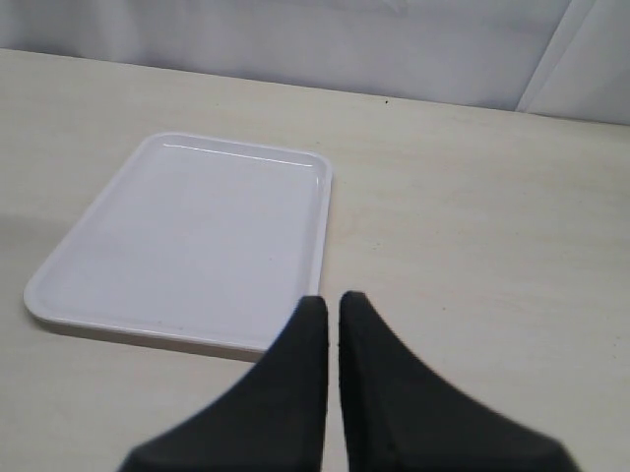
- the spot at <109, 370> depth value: 30 cm
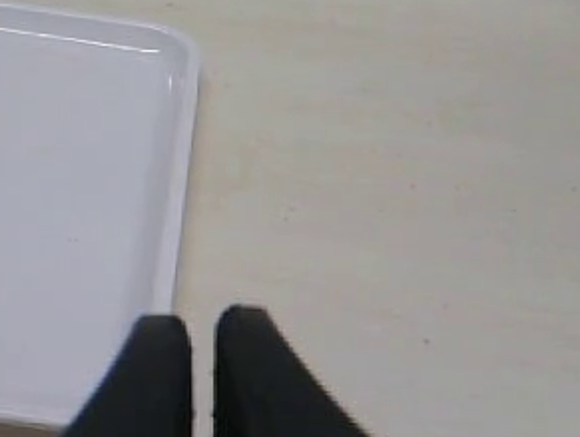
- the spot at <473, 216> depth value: 45 cm
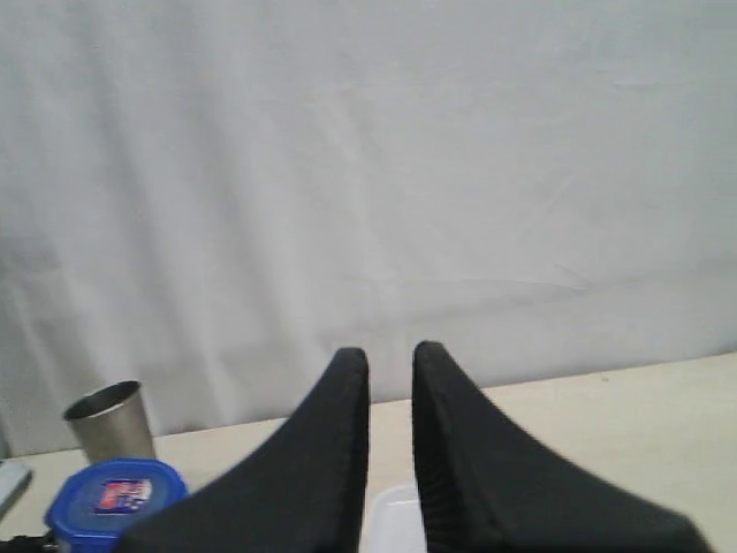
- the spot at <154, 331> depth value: 87 cm
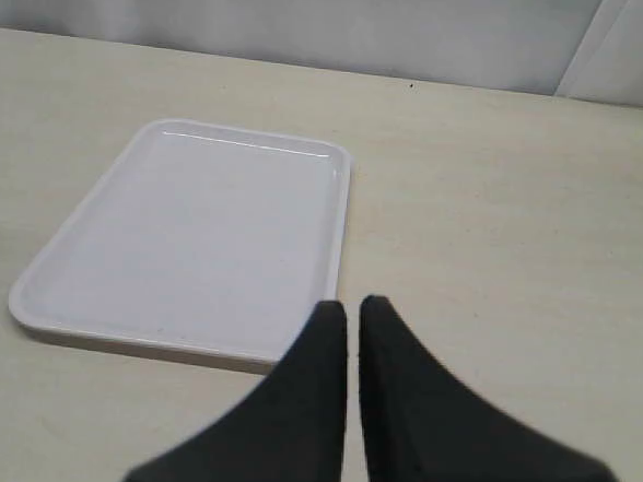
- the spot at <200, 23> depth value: 67 cm
